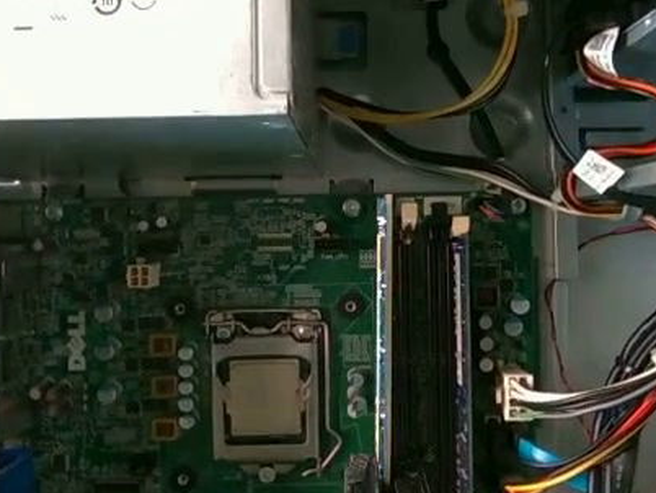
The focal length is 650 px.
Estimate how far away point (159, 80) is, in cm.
14.4
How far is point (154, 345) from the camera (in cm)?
27.8
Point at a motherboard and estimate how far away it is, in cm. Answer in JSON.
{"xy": [186, 379], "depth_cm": 28.3}
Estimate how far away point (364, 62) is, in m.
0.296
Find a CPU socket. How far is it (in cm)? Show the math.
Location: (270, 355)
Endpoints: (267, 310), (267, 464)
Size in the image = 464 - 310 = 154 px
Real size ≈ 6.6 cm
Distance = focal length × real size / size in the image = 650 × 6.6 / 154 = 27.9 cm
